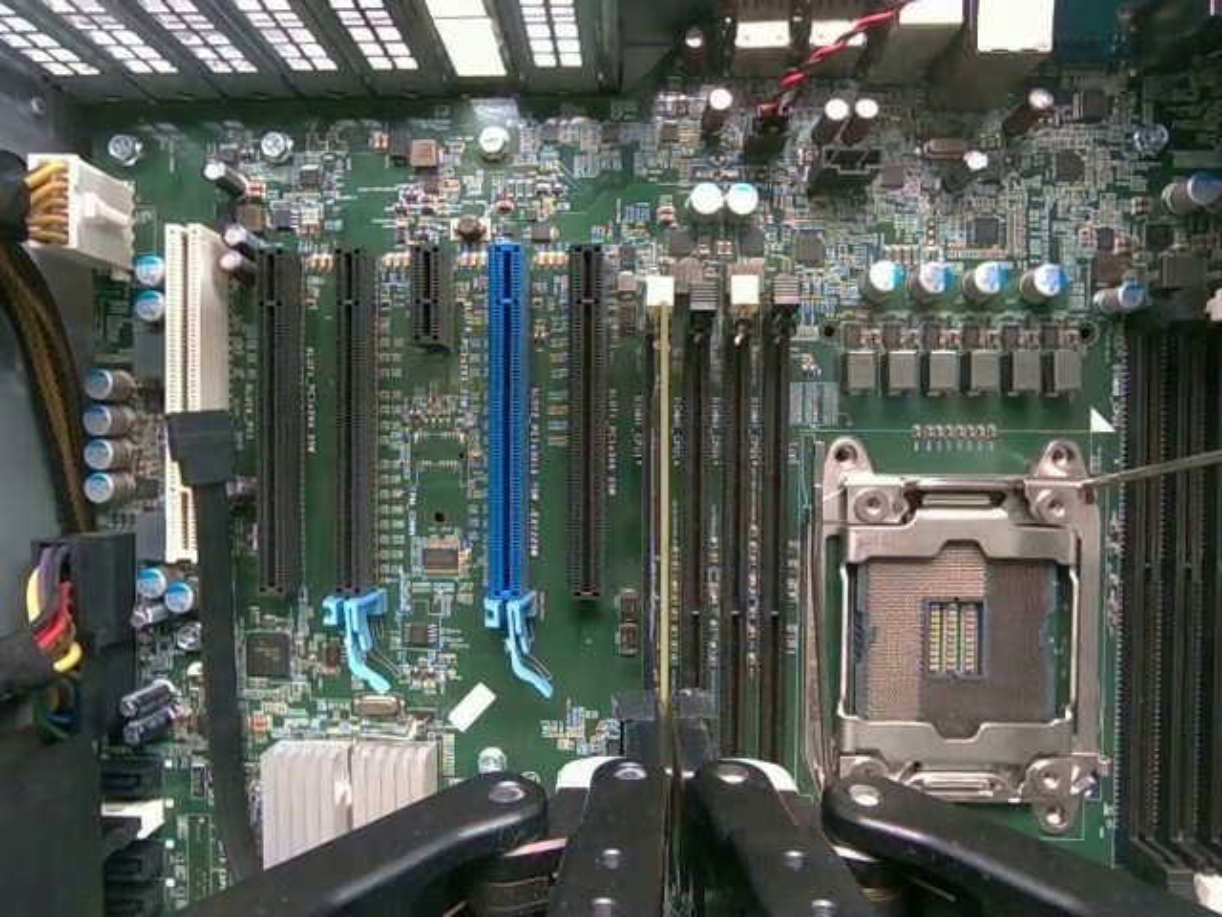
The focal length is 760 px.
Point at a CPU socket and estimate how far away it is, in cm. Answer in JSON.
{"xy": [961, 581], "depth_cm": 19.3}
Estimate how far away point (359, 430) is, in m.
0.199
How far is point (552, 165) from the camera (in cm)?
19.8
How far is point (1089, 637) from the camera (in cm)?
19.4
